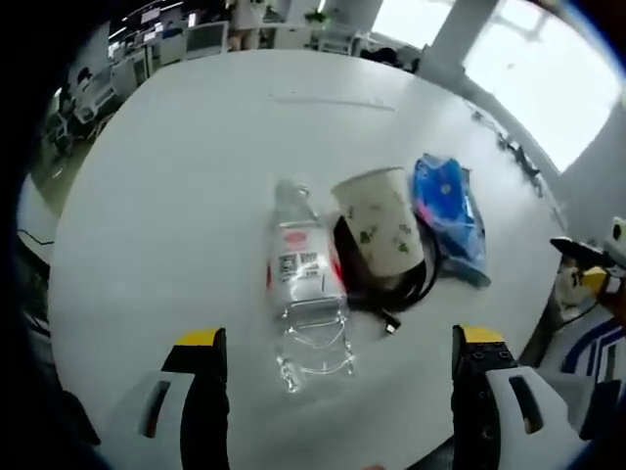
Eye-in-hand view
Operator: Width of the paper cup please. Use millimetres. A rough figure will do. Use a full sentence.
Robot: The paper cup measures 51 mm across.
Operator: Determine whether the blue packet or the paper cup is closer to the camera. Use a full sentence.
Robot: Comparing the blue packet with the paper cup, the nearer to the camera is the paper cup.
